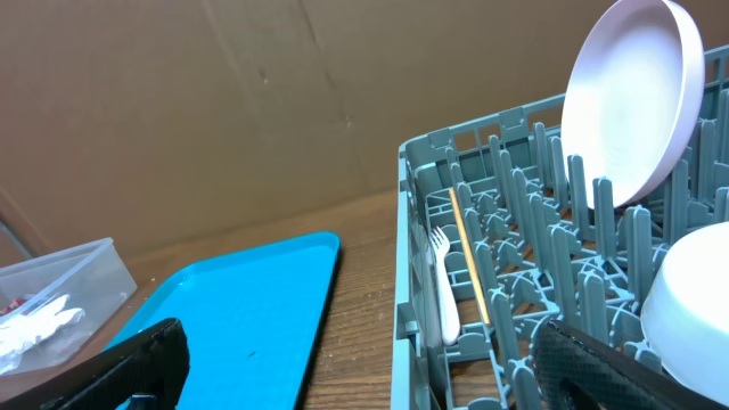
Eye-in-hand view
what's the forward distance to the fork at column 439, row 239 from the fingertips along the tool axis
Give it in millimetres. Approx. 272 mm
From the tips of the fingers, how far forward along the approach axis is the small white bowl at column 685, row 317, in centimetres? Approx. 7.0 cm
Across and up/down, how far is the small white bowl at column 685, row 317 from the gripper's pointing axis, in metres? Right 0.159 m / down 0.054 m
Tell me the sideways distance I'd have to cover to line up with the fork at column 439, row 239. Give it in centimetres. Right 8.1 cm
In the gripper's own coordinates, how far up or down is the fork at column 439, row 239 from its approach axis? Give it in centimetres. Down 12.7 cm
